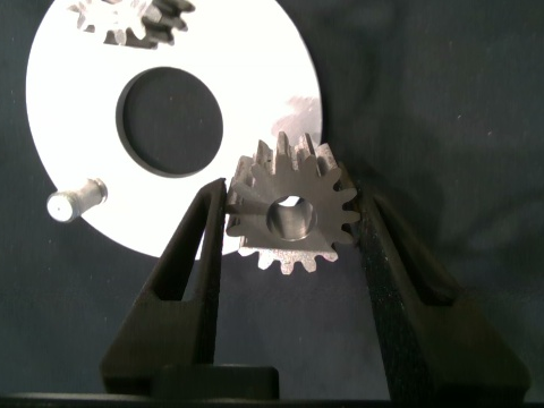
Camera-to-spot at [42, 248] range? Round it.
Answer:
20 cm
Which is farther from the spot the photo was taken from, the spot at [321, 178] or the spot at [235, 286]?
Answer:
The spot at [235, 286]
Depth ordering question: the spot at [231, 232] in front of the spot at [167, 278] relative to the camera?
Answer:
No
